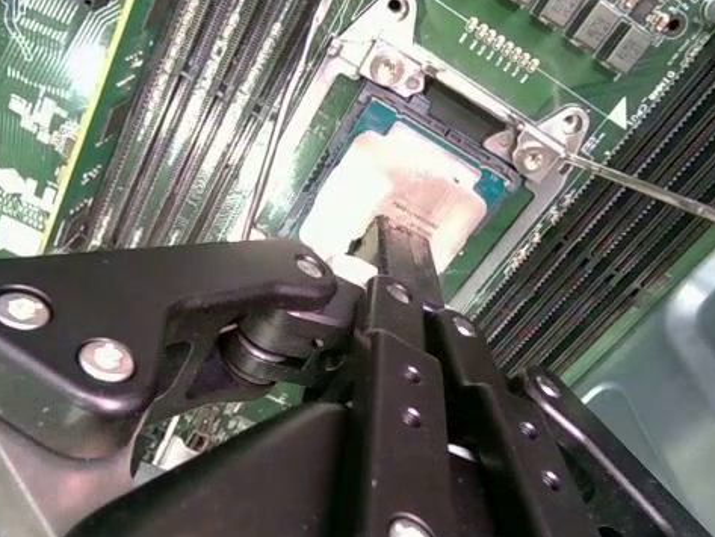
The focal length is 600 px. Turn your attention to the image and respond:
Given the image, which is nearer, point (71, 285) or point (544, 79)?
point (71, 285)

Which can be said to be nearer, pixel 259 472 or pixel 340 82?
pixel 259 472

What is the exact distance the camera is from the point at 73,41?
157 millimetres

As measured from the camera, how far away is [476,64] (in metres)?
0.16

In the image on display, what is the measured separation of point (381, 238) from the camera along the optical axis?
157 mm

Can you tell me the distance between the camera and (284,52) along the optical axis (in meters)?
0.16

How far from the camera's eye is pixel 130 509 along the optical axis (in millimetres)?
60

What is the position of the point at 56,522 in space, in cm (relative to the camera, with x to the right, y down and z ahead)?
(-3.2, 2.7, 6.2)

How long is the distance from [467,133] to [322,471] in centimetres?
11.4

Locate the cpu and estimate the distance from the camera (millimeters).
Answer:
[380, 180], 165 millimeters

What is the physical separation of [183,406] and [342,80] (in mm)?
97

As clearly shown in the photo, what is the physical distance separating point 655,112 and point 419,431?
0.416ft

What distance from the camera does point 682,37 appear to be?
0.508 feet

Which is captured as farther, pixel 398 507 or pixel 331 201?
pixel 331 201

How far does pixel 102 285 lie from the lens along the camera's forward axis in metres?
0.08

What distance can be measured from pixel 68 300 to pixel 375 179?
102 millimetres

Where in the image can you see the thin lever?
(685, 204)

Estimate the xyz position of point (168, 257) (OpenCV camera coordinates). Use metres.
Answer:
(-0.031, -0.002, 0.097)

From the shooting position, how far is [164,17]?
0.481ft
